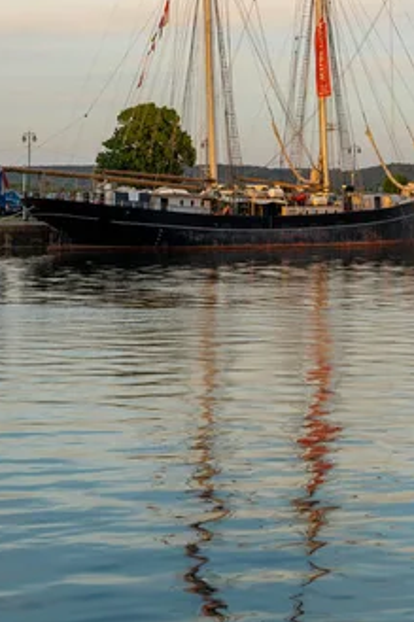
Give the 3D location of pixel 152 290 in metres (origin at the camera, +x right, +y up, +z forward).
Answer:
(-2.02, 0.77, 63.39)

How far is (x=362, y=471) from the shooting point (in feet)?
64.1

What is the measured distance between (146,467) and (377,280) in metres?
54.7

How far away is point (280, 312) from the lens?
5066 centimetres

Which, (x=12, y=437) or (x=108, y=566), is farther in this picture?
(x=12, y=437)

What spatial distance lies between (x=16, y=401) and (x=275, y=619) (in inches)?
587

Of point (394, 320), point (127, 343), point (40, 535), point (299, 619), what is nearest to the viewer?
point (299, 619)

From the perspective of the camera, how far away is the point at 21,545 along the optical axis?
49.6 ft

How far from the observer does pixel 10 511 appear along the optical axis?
55.2 ft

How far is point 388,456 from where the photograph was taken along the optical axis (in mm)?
20680

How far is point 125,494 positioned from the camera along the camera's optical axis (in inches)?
705

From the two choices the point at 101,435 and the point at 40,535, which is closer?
the point at 40,535

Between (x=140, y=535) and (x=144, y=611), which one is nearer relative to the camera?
(x=144, y=611)

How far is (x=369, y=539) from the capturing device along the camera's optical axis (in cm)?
1535

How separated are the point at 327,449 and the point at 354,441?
85 centimetres

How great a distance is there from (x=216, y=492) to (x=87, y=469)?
206 centimetres

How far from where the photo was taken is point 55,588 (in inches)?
524

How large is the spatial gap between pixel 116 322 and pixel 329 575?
3236 centimetres

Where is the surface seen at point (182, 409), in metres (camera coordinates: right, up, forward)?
(-0.37, -1.47, 25.82)

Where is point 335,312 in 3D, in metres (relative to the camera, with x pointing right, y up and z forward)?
(3.80, -0.06, 50.63)

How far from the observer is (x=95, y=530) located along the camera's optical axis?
623 inches

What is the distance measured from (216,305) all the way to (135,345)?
15.6 m

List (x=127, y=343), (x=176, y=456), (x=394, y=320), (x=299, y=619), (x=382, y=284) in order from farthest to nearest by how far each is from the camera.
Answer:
(x=382, y=284), (x=394, y=320), (x=127, y=343), (x=176, y=456), (x=299, y=619)
